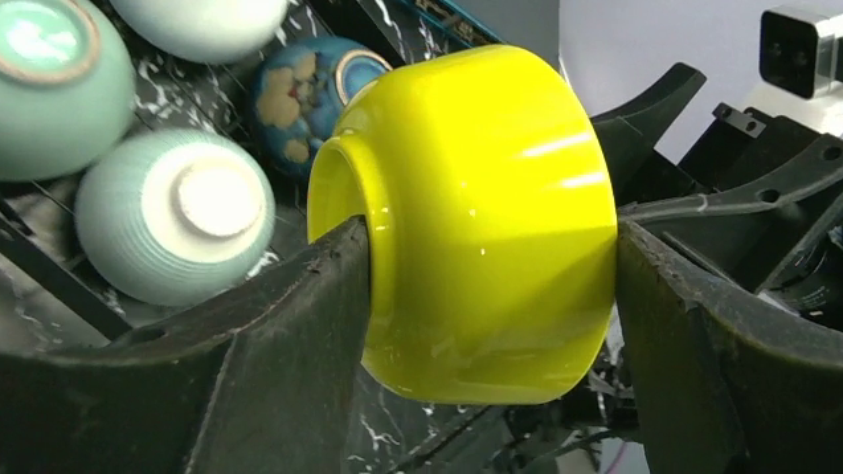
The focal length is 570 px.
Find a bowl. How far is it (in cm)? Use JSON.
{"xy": [481, 221], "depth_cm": 12.9}
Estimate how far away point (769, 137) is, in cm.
28.1
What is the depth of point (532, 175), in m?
0.135
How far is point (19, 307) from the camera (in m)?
0.310
